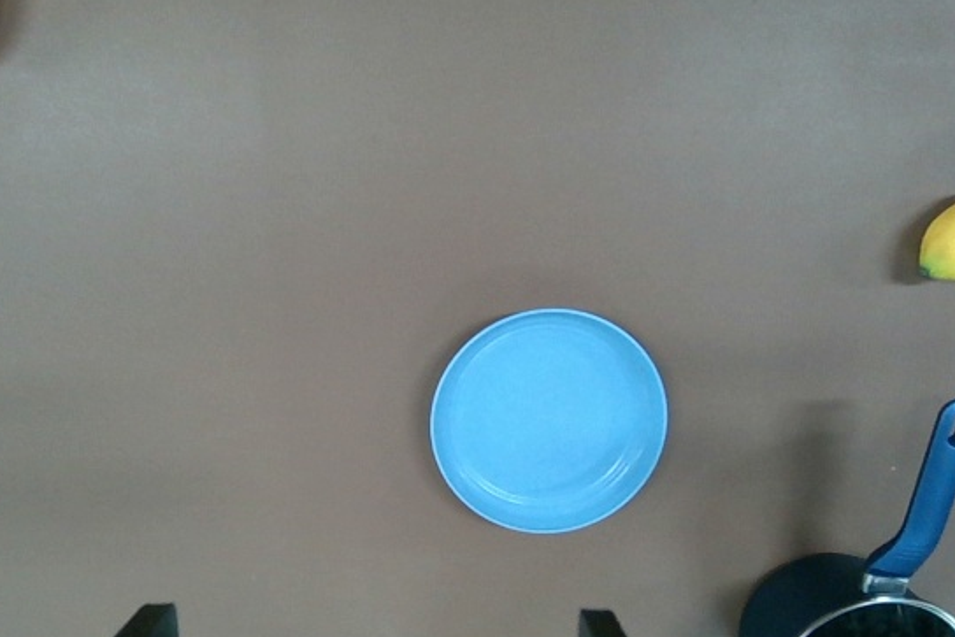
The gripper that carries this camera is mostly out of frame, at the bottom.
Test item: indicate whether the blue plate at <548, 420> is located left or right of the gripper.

Right

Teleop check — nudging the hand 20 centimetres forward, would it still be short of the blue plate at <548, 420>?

Yes

